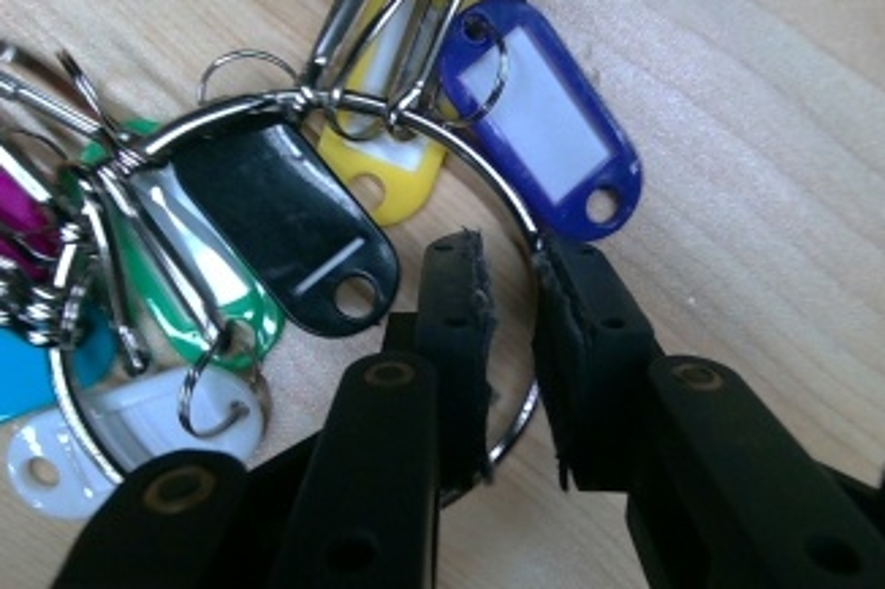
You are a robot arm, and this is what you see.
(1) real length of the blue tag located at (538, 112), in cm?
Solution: I make the blue tag located at (538, 112) about 5 centimetres.
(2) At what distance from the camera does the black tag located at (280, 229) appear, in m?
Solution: Its depth is about 0.10 metres.
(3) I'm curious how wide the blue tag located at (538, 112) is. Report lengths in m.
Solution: My estimate is 0.02 metres.
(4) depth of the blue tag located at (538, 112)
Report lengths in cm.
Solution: It's 10 centimetres away.
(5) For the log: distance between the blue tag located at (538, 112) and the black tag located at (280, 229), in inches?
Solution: It comes to 2 inches.
